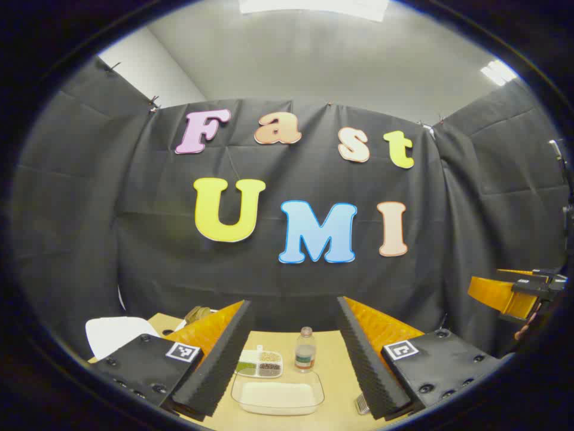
Prompt: Find the distance between the small bottle at <305, 351> and the camera. Use millimetres. Reply in plain English.
Response: It's roughly 417 mm from the lens.

Prompt: Find the distance between the surface at <315, 228> and the camera. Use millimetres. Reply in plain English.
Response: It's roughly 858 mm from the lens.

Prompt: Find the distance between the surface at <210, 248> and the camera. Use millimetres. Reply in plain English.
Response: It's roughly 827 mm from the lens.

Prompt: Find the distance between the surface at <290, 200> and the camera. Use millimetres. Reply in plain English.
Response: It's roughly 876 mm from the lens.

Prompt: Find the distance between the surface at <304, 296> and the camera. Use millimetres. Reply in plain English.
Response: It's roughly 822 mm from the lens.

Prompt: Find the distance between the surface at <259, 312> and the camera. Use millimetres. Reply in plain English.
Response: It's roughly 813 mm from the lens.

